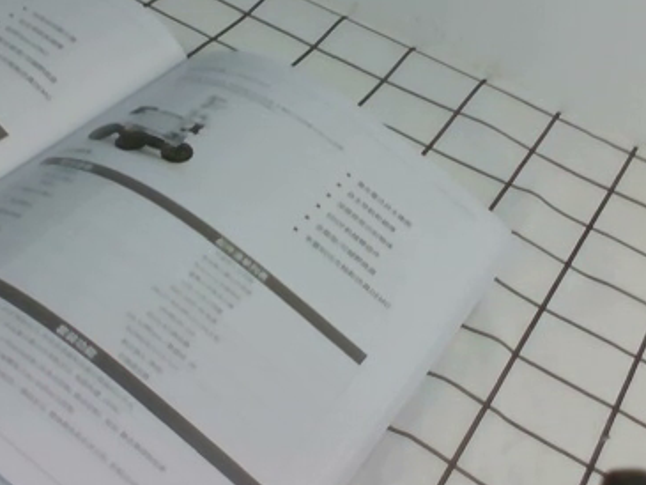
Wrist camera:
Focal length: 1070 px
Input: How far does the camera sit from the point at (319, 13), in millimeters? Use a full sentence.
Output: The camera is separated from the point at (319, 13) by 662mm.
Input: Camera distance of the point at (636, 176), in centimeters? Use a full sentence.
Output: The distance between the lens and the point at (636, 176) is 61.3cm.
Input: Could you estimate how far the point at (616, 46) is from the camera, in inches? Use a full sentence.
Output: The depth of the point at (616, 46) is 24.0in.
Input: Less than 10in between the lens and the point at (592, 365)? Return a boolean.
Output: false
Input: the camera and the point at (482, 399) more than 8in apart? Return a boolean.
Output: true
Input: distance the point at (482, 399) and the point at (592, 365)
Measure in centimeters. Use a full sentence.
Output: The point at (482, 399) and the point at (592, 365) sit about 6.3cm from each other.
